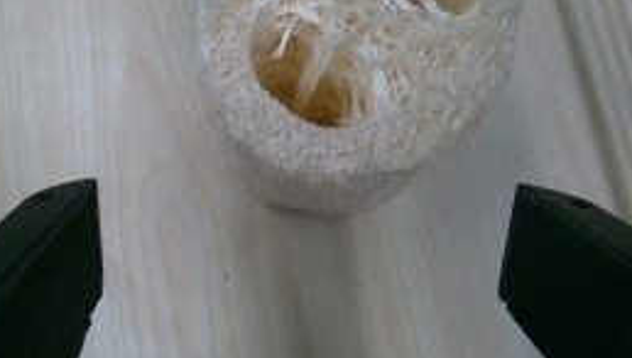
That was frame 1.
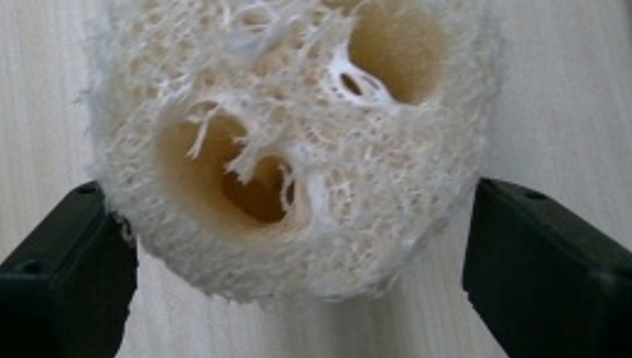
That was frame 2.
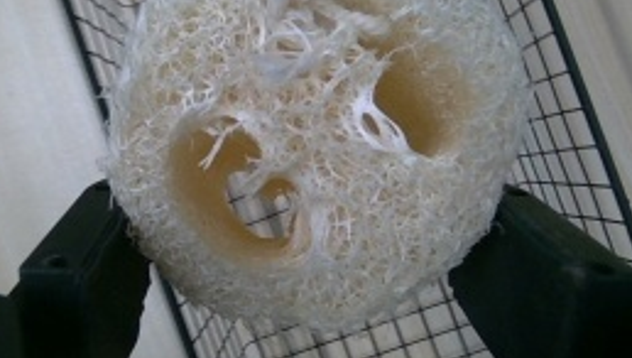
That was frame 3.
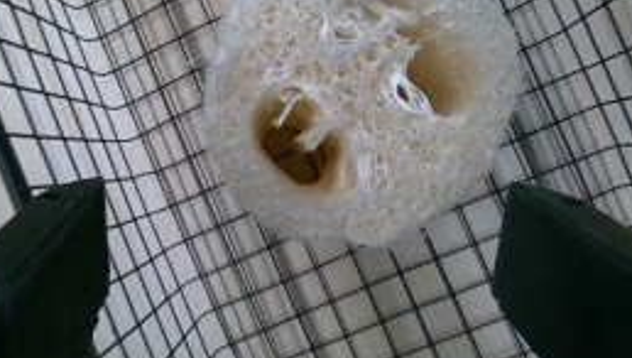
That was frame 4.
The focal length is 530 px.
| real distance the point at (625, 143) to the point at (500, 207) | 4 cm |
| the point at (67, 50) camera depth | 18 cm |
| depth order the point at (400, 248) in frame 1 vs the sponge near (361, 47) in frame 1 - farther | the point at (400, 248) in frame 1 |
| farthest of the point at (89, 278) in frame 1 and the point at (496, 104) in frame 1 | the point at (496, 104) in frame 1 |
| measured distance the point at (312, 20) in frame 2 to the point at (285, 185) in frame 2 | 2 cm |
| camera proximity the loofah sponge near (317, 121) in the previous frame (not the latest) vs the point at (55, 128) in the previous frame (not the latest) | the loofah sponge near (317, 121) in the previous frame (not the latest) |
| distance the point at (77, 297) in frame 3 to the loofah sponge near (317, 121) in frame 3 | 4 cm |
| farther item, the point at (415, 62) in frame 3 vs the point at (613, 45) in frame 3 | the point at (613, 45) in frame 3 |
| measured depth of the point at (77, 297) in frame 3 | 7 cm |
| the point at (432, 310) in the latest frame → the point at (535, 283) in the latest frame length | 10 cm |
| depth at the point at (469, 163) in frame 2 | 8 cm |
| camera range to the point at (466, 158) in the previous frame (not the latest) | 8 cm |
